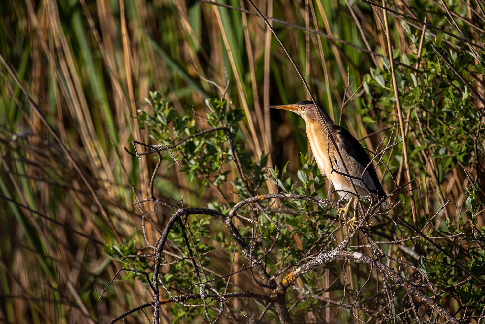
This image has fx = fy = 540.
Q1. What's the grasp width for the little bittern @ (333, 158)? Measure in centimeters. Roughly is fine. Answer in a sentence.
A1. For the little bittern @ (333, 158), the width is 9 centimetres.

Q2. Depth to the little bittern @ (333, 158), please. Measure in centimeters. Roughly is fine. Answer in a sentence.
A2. Looking through the camera, the little bittern @ (333, 158) is about 98 centimetres away.

